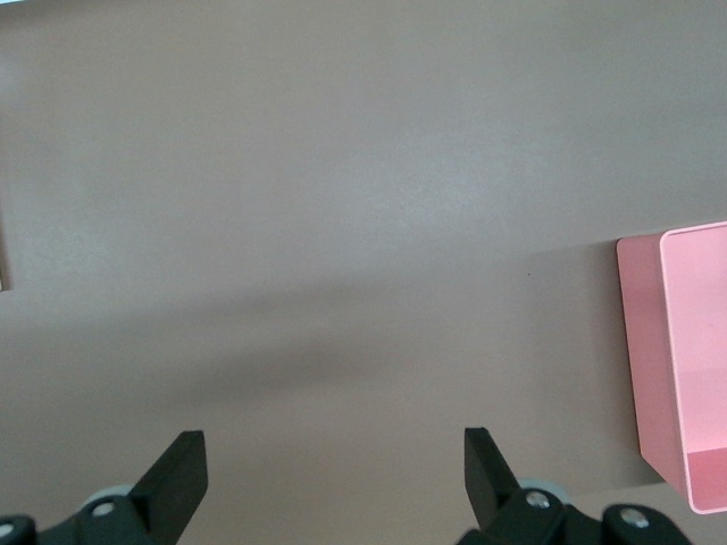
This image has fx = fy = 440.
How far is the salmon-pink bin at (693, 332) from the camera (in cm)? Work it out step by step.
Real size ≈ 30.5 cm
Opposite edges: (671, 231), (671, 484)
Apparent size = 484 - 231 = 253 px
Depth = focal length · real size / apparent size = 440 · 30.5 / 253 = 53.0 cm
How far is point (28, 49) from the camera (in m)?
0.543
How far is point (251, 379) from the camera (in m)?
0.577
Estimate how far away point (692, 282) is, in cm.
55.7
